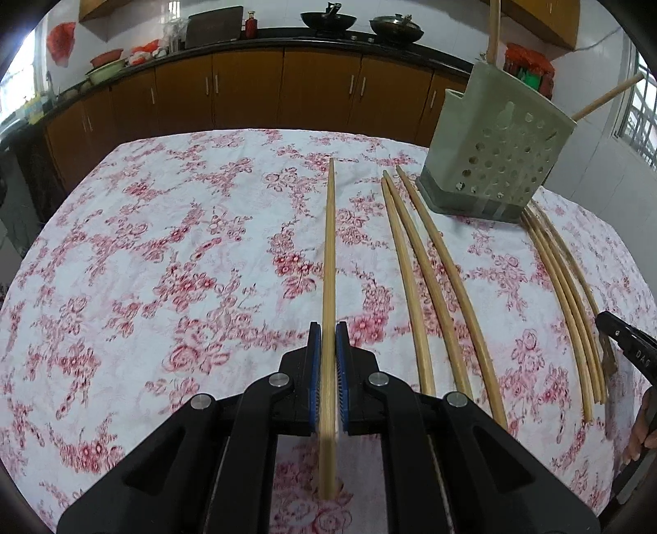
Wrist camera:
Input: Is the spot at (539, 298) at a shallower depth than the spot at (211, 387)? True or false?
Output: False
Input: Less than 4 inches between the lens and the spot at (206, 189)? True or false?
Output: False
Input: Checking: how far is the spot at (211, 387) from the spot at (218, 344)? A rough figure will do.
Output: About 1 inch
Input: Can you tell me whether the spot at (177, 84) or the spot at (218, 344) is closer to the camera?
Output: The spot at (218, 344)
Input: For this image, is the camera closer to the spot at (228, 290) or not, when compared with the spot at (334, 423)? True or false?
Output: False
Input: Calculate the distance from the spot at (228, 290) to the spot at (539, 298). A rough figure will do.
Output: About 10 inches
